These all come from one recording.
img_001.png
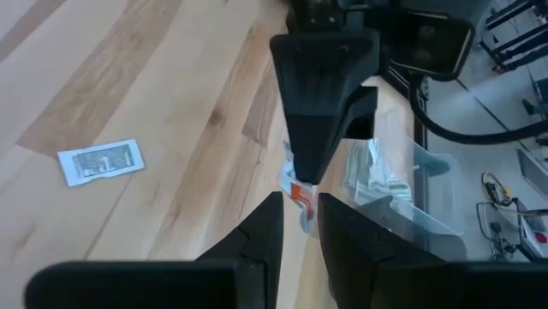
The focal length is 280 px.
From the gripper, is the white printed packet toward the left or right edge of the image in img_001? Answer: left
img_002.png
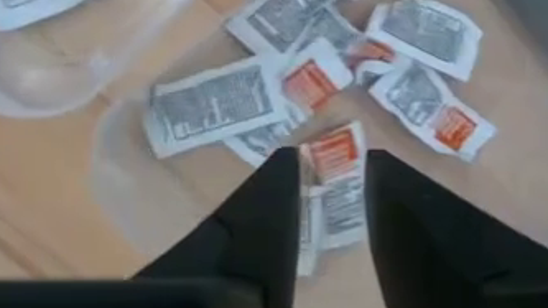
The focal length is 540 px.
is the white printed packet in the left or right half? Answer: right
